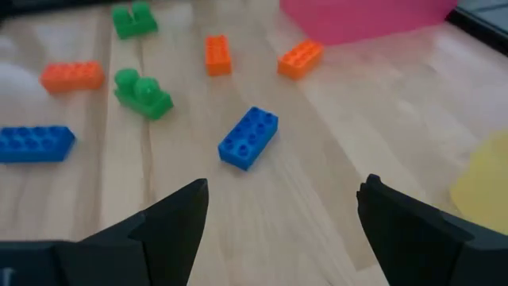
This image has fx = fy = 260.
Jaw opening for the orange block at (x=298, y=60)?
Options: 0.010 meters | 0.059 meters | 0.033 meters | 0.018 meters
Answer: 0.033 meters
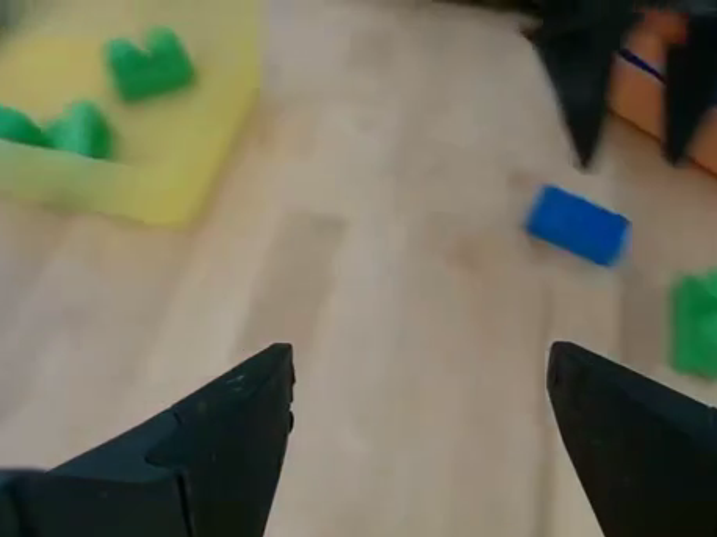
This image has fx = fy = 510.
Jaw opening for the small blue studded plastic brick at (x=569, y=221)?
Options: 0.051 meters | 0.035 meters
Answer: 0.035 meters
